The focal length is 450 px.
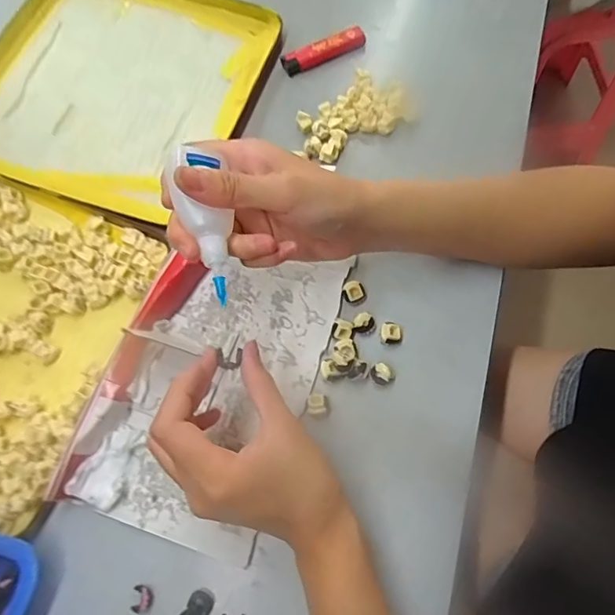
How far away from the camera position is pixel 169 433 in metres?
0.220

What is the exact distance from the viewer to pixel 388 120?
39.0cm

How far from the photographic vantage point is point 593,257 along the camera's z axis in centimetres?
33.0

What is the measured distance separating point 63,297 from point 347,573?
28.2 centimetres

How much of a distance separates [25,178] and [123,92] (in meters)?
0.121

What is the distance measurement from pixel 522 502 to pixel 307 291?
29.3 centimetres

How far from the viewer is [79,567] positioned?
293 millimetres

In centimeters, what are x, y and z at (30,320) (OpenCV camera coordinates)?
(-20.3, 1.2, 35.1)

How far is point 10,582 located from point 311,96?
1.384ft

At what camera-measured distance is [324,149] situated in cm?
38.6

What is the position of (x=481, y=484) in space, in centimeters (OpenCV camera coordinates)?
(17.3, 17.6, 42.3)

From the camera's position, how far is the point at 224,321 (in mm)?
347

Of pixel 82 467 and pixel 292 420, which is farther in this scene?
pixel 82 467

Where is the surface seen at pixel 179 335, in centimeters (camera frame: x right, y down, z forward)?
(-9.3, 2.2, 34.0)

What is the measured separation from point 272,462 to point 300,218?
0.137 metres

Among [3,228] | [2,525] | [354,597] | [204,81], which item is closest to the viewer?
[354,597]

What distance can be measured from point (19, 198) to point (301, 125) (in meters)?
0.238

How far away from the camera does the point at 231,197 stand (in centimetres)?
25.7

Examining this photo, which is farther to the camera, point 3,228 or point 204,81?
point 204,81

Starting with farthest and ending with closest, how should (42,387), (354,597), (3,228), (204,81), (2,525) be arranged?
1. (204,81)
2. (3,228)
3. (42,387)
4. (2,525)
5. (354,597)

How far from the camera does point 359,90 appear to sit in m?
0.403

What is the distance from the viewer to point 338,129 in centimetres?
38.9

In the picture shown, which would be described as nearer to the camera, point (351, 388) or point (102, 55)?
point (351, 388)
